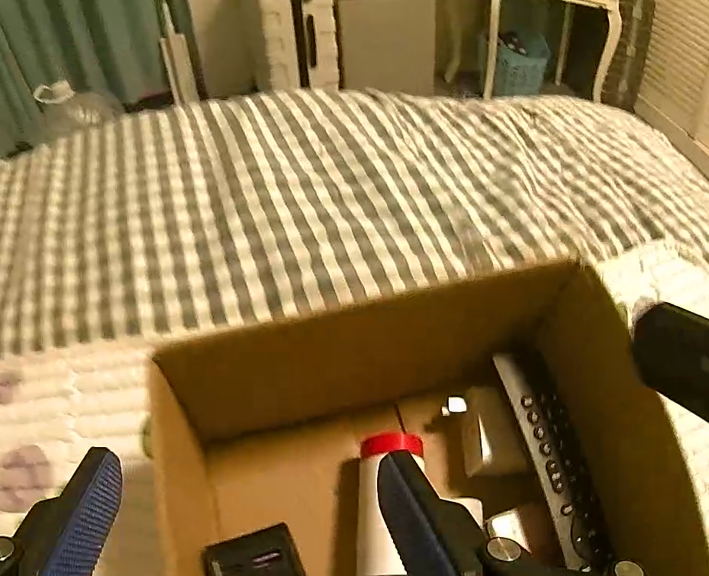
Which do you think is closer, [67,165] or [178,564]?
[178,564]

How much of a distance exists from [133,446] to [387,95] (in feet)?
1.380

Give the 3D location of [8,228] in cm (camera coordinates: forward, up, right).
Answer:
(32.7, 6.1, -29.7)

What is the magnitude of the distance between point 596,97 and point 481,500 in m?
2.352

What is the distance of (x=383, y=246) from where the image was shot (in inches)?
12.89

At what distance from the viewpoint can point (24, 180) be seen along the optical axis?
367mm

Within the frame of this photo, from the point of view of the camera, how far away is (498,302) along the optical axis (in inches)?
8.98

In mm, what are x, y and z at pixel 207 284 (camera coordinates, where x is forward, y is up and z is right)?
(297, 3, -96)

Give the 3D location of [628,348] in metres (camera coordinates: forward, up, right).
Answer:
(0.199, -0.024, 0.135)

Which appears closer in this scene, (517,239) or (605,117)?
(517,239)

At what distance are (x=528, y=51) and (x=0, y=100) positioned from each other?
7.678 ft

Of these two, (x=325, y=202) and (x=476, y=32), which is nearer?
(x=325, y=202)

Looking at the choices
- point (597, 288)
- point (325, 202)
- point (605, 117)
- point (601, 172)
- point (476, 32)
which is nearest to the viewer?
point (597, 288)

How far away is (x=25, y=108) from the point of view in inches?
65.23

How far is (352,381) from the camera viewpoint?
0.781 feet

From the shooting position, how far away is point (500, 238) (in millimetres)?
360

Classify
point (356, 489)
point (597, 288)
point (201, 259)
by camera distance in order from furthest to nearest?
1. point (201, 259)
2. point (356, 489)
3. point (597, 288)

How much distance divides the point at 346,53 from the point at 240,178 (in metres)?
1.518

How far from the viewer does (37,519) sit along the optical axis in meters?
0.067

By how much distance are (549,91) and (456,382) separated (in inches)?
91.67

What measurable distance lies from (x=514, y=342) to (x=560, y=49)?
2.446 meters

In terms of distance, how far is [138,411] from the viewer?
0.809 feet

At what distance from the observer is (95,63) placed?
1692 millimetres
